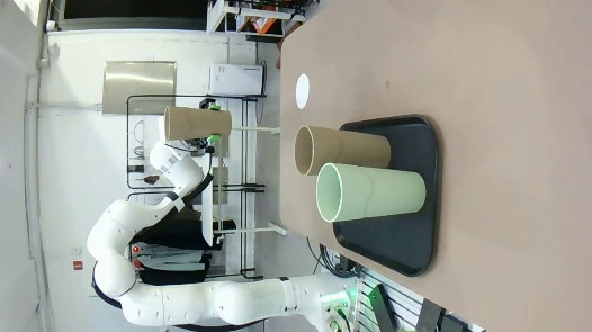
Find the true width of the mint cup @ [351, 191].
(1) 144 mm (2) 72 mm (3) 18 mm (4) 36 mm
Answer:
2
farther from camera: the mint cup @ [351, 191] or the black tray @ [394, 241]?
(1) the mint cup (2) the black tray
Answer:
2
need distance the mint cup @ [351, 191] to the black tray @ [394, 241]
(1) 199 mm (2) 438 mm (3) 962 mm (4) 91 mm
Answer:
1
